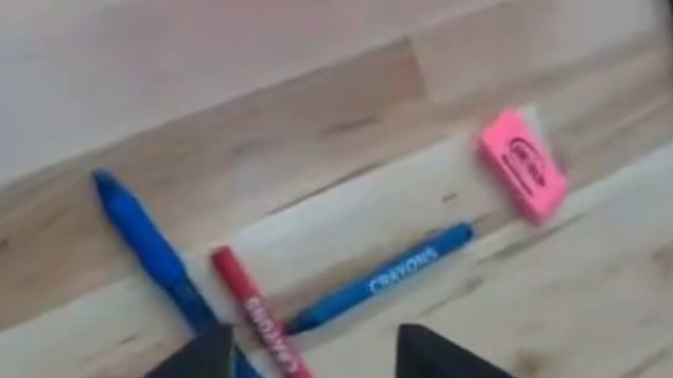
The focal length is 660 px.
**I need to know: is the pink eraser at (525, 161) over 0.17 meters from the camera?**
Yep

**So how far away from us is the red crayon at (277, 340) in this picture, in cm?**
24.0 centimeters

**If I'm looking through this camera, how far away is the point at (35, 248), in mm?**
208 millimeters

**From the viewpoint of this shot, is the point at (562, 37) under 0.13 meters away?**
Nope

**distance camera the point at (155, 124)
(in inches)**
8.9 inches

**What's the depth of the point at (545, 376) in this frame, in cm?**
29.4 centimeters

